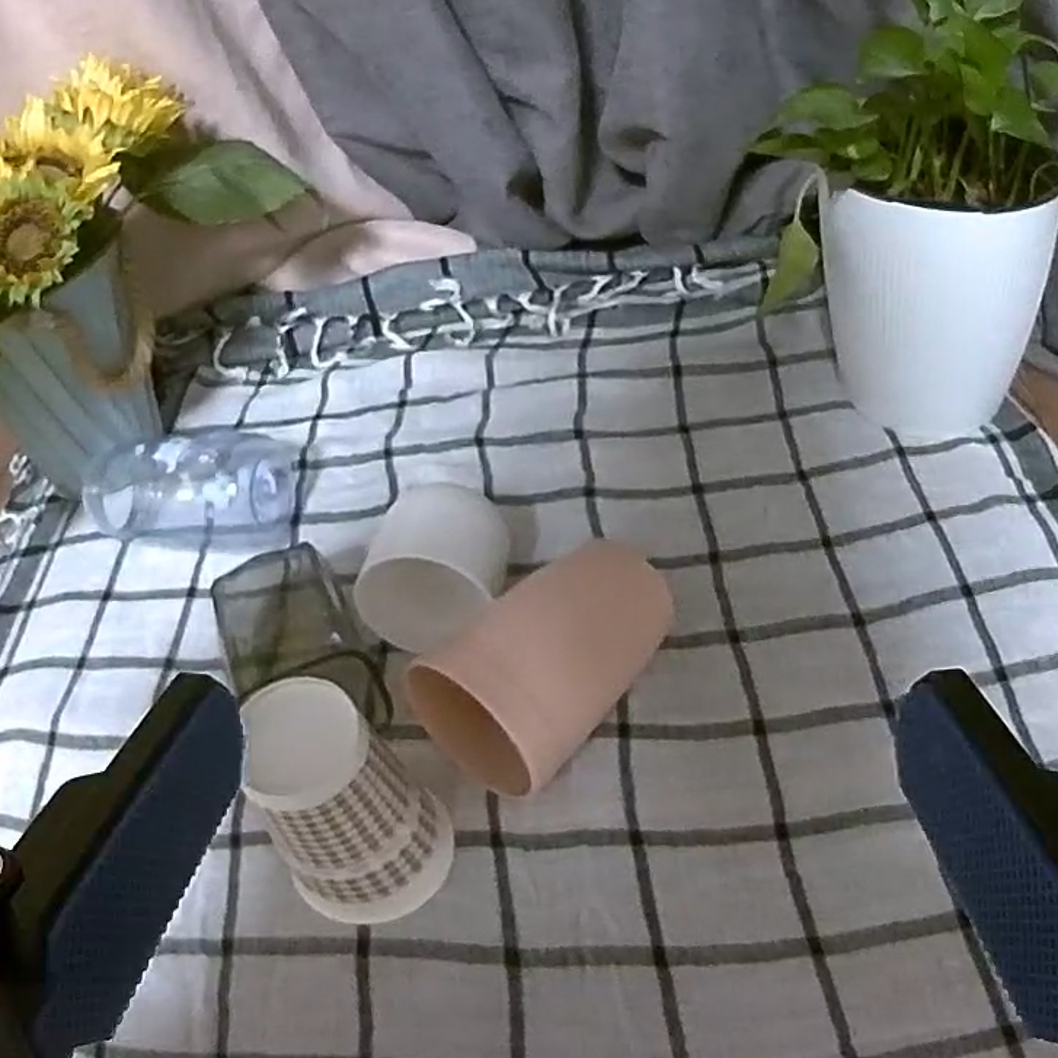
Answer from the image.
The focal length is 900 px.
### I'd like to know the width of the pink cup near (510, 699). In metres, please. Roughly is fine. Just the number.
0.07

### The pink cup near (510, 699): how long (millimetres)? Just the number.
122

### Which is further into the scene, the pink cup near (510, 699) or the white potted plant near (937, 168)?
white potted plant

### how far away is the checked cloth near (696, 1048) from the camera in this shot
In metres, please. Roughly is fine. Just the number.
0.26

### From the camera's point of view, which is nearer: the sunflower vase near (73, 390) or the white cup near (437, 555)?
white cup

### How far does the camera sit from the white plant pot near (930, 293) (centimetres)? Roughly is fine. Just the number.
43

